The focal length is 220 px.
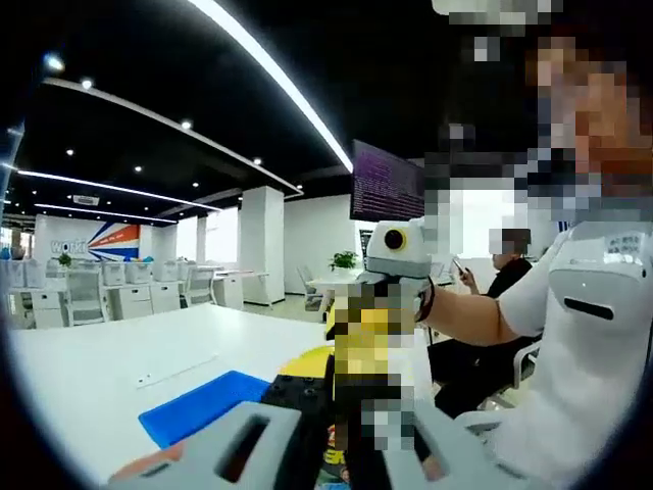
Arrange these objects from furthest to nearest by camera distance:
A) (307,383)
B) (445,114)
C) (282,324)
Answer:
1. (445,114)
2. (282,324)
3. (307,383)

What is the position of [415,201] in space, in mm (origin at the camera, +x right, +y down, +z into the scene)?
(439, -254, 1074)

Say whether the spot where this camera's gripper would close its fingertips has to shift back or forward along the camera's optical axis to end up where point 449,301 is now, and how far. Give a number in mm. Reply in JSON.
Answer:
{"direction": "forward", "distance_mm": 193}

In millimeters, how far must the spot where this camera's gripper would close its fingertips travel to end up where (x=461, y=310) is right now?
307

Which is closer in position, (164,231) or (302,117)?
(302,117)

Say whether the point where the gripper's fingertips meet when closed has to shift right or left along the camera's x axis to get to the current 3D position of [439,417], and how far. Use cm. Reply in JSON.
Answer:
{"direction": "right", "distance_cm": 3.6}

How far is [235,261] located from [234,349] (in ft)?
15.996

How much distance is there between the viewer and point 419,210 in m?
1.092

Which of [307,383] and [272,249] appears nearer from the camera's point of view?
[307,383]

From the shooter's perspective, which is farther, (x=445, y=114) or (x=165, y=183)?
(x=165, y=183)

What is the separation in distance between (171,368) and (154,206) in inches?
269.72

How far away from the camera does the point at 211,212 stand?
5475 millimetres

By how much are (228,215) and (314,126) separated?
4081mm

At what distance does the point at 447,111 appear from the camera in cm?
202.5

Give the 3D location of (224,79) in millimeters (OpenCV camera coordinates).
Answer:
(-1157, -1810, 1525)

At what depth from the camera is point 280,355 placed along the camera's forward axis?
558 mm

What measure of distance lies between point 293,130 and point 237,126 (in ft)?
2.700

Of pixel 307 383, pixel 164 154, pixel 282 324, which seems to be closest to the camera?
pixel 307 383

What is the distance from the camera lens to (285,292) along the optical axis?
5009 millimetres

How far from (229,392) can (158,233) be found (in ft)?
25.686

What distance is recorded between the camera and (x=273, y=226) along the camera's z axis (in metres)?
4.517

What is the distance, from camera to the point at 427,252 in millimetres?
238

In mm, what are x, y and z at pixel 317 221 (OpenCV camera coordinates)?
(-372, -663, 5030)

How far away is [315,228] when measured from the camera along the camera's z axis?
16.470 feet

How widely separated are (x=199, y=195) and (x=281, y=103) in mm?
3912

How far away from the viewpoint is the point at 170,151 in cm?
258.6

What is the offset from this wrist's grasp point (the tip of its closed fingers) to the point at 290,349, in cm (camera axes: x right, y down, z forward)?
(-13.2, 26.0, 48.1)
